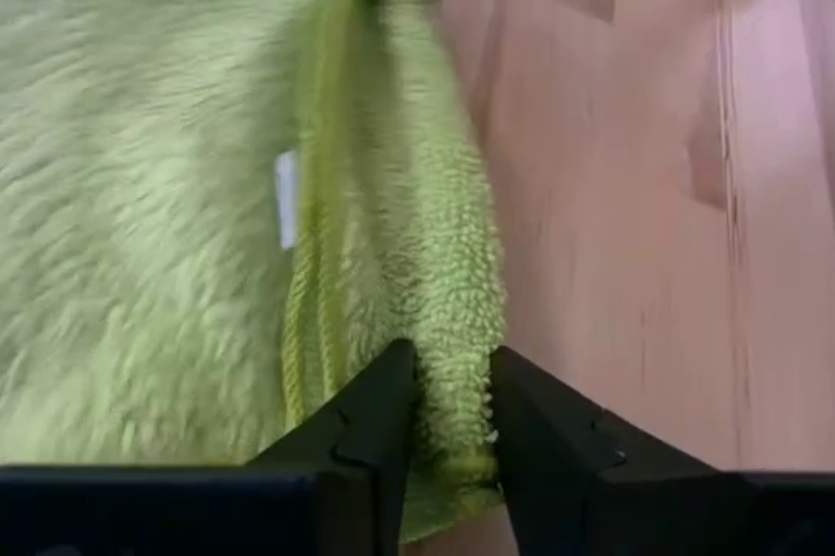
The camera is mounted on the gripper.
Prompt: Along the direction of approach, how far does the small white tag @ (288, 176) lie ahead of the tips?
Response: Approx. 19 mm.

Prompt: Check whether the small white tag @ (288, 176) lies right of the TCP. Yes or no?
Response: no

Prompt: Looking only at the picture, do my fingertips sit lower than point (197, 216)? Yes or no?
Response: Yes.

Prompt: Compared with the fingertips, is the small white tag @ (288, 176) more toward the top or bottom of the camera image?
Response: The small white tag @ (288, 176) is nearer the top of the camera image than the fingertips.

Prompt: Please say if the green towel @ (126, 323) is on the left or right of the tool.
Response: Looks like left.

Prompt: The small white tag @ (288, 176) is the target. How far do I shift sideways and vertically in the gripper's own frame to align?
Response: The gripper should go 38 mm to the left and 39 mm up.

